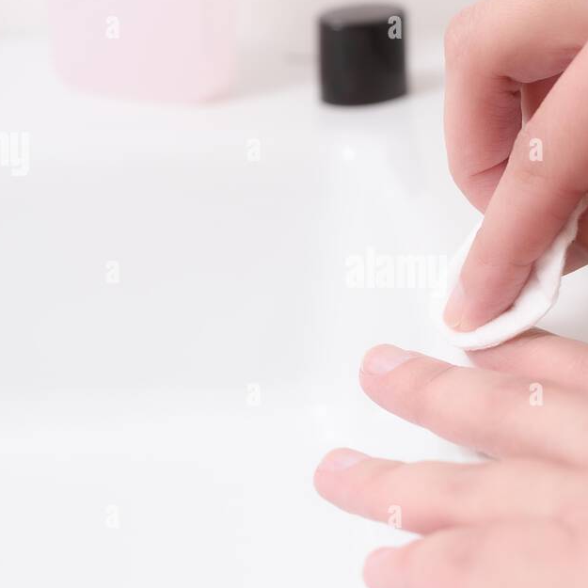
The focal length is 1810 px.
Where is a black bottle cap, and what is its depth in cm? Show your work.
Location: (362, 53)
Endpoints: (356, 103), (370, 4)
Size in the image = sqrt((370 - 356)**2 + (103 - 4)**2) = 100 px
Real size ~ 3.3 cm
Depth = focal length * real size / size in the image = 1810 * 3.3 / 100 = 59.7 cm
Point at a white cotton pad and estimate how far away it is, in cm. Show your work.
Location: (525, 299)
Endpoints: (450, 340), (587, 206)
Size in the image = sqrt((587 - 450)**2 + (340 - 206)**2) = 192 px
Real size ~ 4.8 cm
Depth = focal length * real size / size in the image = 1810 * 4.8 / 192 = 45.2 cm
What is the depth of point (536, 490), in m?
0.383
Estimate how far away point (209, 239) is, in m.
0.565
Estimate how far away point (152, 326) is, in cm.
56.8
